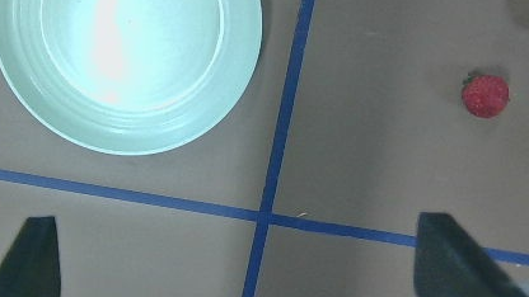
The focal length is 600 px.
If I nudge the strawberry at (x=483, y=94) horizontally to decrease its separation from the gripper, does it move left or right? left
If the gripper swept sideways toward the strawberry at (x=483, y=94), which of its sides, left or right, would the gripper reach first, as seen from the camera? left
